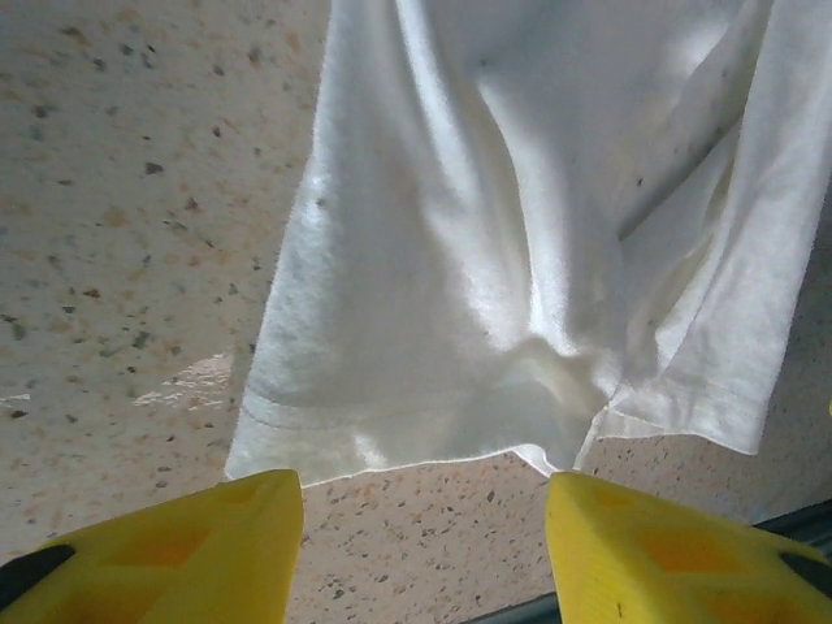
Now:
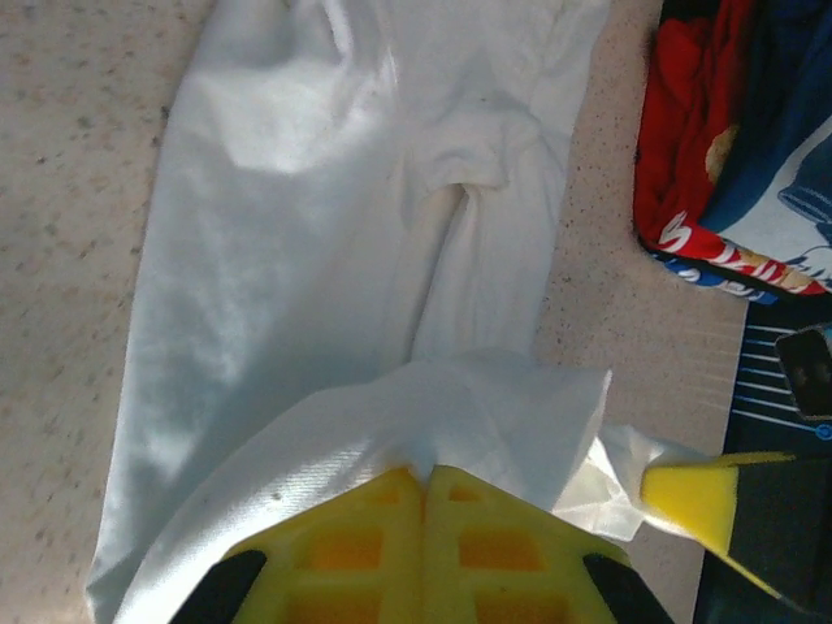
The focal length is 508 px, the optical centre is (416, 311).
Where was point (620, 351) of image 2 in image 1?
out of view
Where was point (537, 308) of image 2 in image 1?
out of view
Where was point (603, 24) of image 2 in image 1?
out of view
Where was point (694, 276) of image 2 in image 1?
out of view
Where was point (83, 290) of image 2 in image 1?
out of view
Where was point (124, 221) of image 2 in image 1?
out of view
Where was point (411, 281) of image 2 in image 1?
out of view
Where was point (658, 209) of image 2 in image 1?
out of view
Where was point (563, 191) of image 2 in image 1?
out of view
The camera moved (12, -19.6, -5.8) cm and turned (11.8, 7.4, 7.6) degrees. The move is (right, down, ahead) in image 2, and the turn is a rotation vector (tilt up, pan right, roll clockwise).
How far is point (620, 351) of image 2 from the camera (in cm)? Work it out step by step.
Match in image 1: out of view, so can't triangulate
Depth by eye: about 42.4 cm
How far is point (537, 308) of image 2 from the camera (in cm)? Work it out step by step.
Match in image 1: out of view, so can't triangulate
Depth by eye: about 34.2 cm
